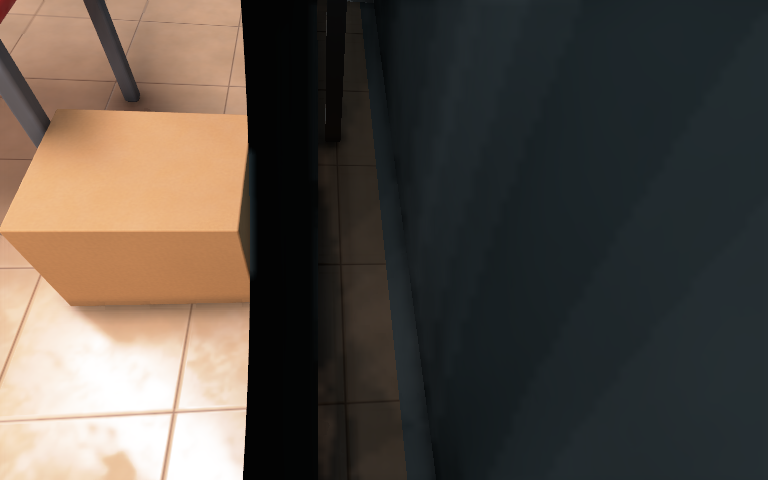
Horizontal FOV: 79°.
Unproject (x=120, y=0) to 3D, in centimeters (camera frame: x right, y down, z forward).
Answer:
(-85.1, -77.4, 149.8)

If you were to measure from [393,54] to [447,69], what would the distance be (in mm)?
568

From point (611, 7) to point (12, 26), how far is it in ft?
5.559

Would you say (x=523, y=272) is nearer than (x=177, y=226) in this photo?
Yes

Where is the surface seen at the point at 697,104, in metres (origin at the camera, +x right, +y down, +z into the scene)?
(0.165, -0.071, 0.244)

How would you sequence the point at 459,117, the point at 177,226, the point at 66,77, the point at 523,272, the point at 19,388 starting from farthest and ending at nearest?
1. the point at 66,77
2. the point at 19,388
3. the point at 177,226
4. the point at 459,117
5. the point at 523,272

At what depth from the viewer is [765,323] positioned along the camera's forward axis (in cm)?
20.7

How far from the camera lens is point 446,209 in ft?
2.377

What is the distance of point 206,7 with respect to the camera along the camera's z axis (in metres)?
1.530

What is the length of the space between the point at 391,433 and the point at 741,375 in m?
0.691

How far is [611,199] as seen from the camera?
12.43 inches

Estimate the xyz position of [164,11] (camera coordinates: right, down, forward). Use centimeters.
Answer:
(-70.6, -73.5, 149.1)

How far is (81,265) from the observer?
2.577 ft

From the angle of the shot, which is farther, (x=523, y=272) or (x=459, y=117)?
(x=459, y=117)

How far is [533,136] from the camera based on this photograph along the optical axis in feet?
1.410

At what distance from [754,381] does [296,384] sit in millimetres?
243

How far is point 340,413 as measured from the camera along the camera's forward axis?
840 mm

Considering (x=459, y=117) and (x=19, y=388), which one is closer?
(x=459, y=117)

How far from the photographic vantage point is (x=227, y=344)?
88.9 centimetres

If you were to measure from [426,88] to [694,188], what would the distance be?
665 millimetres

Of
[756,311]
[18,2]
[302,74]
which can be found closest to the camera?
[302,74]

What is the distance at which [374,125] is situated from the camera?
1.292m

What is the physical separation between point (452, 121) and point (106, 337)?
74.2cm
